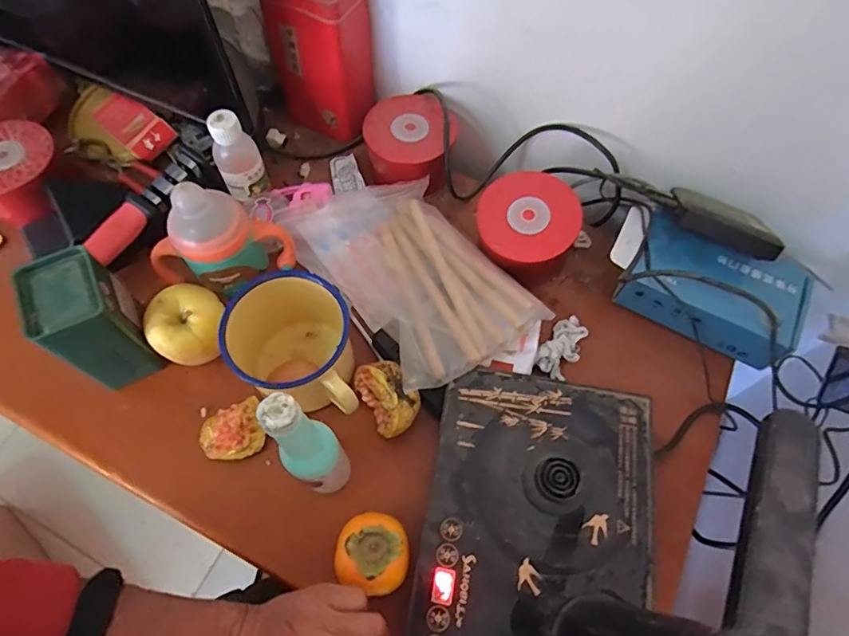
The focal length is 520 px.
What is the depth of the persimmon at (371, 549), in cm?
42.9
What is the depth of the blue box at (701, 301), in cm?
53.3
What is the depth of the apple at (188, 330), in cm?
50.1
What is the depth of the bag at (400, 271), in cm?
53.4
